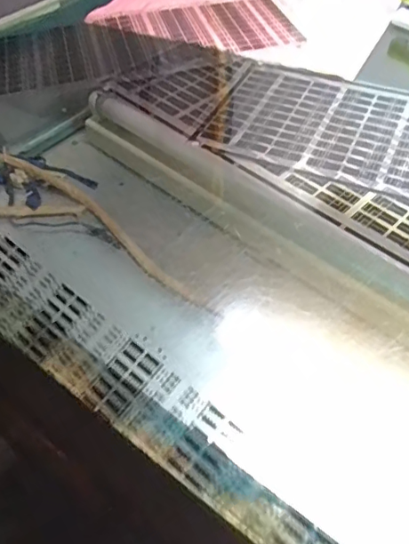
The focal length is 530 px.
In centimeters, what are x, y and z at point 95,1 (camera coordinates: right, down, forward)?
(-12.3, -30.5, 59.1)

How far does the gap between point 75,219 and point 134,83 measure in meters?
0.19

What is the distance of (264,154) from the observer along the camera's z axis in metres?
0.40

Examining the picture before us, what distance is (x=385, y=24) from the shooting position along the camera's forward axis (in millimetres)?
544

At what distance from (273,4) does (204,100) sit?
0.21 metres

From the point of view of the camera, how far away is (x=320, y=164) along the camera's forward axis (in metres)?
0.39

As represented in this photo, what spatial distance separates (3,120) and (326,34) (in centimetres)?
42.3

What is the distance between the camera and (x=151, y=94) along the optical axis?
463 mm

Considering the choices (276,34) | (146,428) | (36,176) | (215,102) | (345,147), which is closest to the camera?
(146,428)

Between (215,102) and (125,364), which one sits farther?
(215,102)

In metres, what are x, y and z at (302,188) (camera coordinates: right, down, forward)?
(0.071, -0.061, 0.379)

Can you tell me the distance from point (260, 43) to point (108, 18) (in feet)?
0.56

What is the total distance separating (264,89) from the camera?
462 millimetres

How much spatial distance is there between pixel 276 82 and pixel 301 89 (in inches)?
0.95

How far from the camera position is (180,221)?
60.3cm

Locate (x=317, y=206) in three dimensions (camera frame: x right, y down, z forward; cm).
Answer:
(7.9, -4.6, 36.6)

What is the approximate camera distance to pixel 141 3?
0.57 metres

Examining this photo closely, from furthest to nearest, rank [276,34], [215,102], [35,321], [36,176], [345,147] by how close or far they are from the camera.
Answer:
[36,176]
[276,34]
[215,102]
[345,147]
[35,321]

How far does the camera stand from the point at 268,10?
1.870 feet

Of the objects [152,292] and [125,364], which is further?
[152,292]

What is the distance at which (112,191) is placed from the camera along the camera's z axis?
0.64m

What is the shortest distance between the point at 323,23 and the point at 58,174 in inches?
13.92

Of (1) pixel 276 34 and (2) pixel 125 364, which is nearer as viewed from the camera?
(2) pixel 125 364
